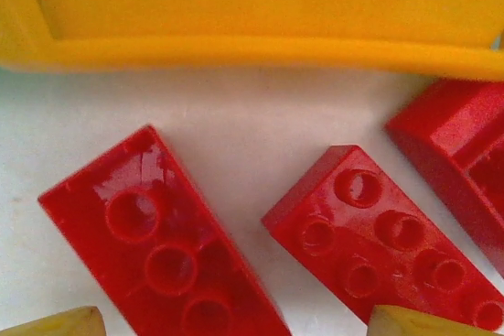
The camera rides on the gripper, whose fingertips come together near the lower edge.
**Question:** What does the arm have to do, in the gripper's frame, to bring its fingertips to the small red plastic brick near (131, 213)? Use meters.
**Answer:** The small red plastic brick near (131, 213) is 0.025 m to the left, 0.030 m up and 0.006 m forward.

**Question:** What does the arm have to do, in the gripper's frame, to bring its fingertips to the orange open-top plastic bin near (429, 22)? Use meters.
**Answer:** The orange open-top plastic bin near (429, 22) is 0.038 m to the right, 0.071 m up and 0.009 m forward.

